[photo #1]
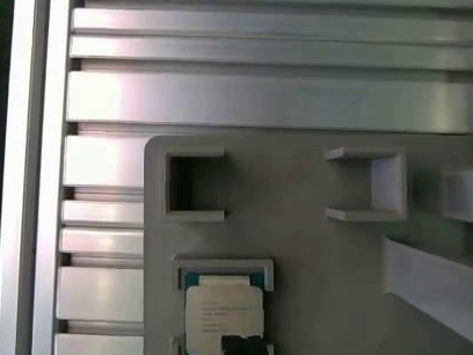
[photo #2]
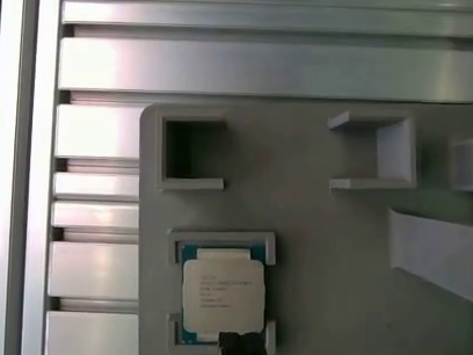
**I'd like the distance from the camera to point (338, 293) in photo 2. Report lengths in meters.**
Point (338, 293) in photo 2 sits about 0.263 m away.

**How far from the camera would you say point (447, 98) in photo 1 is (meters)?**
The camera is 0.283 m from point (447, 98) in photo 1.

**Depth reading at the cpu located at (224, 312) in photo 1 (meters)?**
Roughly 0.257 m.

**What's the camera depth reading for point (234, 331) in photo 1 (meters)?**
Maybe 0.257 m.

